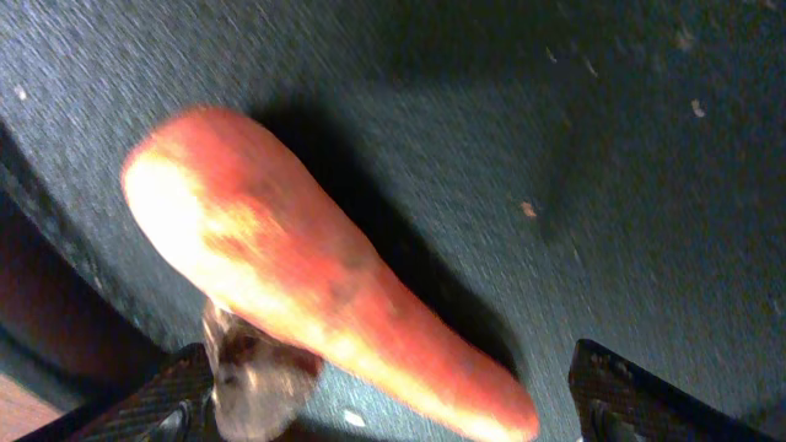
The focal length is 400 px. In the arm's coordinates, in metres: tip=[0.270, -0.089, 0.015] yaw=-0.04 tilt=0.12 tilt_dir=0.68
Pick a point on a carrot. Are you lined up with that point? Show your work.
Carrot: at (238, 216)
Spot straight below the gripper: (391, 354)
Gap right in the picture ≈ -0.032 m
Gap up in the picture ≈ 0.038 m
Picture right, in the arm's axes = (cos(yaw), sin(yaw)) = (cos(-0.04), sin(-0.04)) = (0.999, -0.040)
Picture up, in the arm's axes = (-sin(yaw), cos(yaw)) = (0.040, 0.999)
Move = gap right * picture right + gap up * picture up = -0.032 * (0.999, -0.040) + 0.038 * (0.040, 0.999) = (-0.030, 0.039) m
Goal = tip + move = (0.270, -0.089) + (-0.030, 0.039) = (0.240, -0.050) m
Distance to move = sqrt((-0.030)^2 + 0.039^2) = 0.049 m
Lined up (within 0.02 m)? 0.049 >= 0.02, so no
